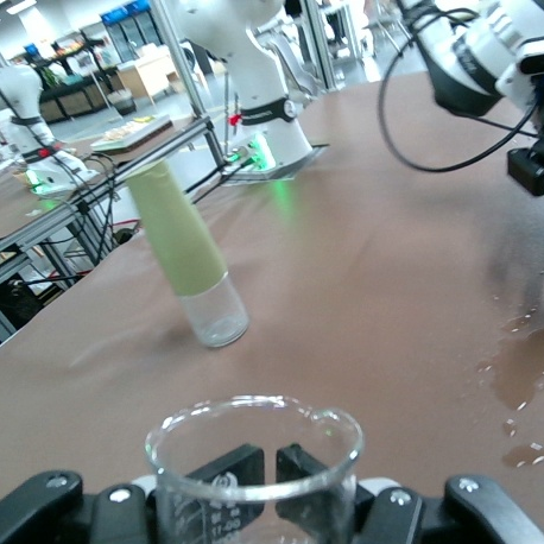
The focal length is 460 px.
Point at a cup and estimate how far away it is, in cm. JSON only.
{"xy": [216, 517], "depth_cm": 11.1}
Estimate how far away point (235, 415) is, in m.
0.16
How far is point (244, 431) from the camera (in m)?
0.16
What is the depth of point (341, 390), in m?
0.47
